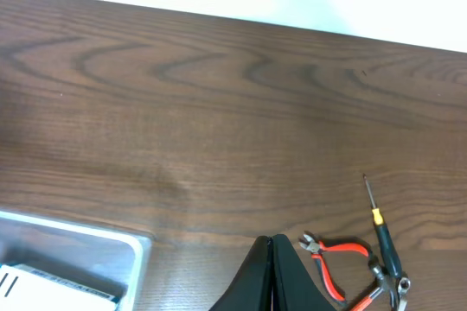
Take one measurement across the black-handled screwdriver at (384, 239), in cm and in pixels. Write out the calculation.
True size ≈ 15.3 cm
Opposite edges: (363, 175), (397, 277)
Size in pixels = √((397 - 363)² + (277 - 175)²) = 108 px
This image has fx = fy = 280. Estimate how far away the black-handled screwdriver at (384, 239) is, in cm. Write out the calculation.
Distance from the camera = focal length · true size / size in pixels = 280 · 15.3 / 108 = 39.7 cm
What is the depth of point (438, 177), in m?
0.456
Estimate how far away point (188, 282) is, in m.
0.366
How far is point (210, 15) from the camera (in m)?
0.442
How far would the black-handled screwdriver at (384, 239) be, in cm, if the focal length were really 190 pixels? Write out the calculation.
Distance from the camera = focal length · true size / size in pixels = 190 · 15.3 / 108 = 26.9 cm
